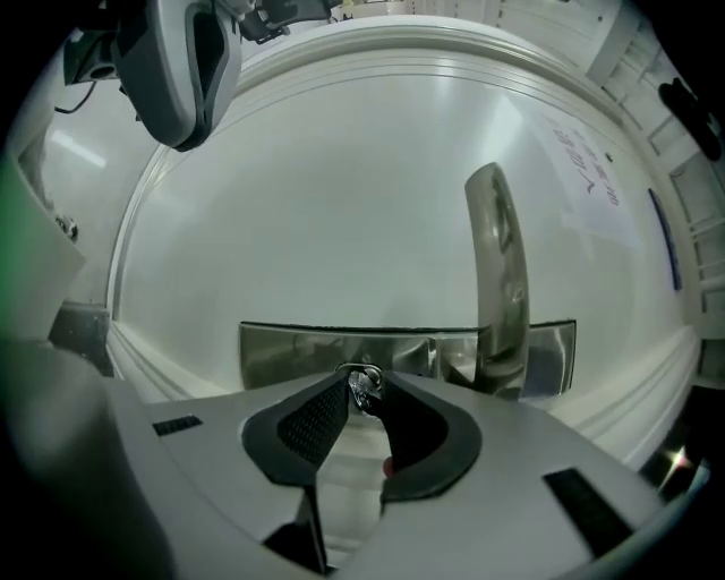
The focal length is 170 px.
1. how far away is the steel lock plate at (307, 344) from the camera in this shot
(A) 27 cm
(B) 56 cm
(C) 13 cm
(C) 13 cm
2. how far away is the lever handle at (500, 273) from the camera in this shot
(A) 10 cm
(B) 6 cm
(B) 6 cm
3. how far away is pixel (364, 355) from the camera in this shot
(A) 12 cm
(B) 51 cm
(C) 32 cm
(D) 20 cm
(A) 12 cm
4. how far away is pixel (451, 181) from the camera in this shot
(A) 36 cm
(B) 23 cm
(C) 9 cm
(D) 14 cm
(D) 14 cm
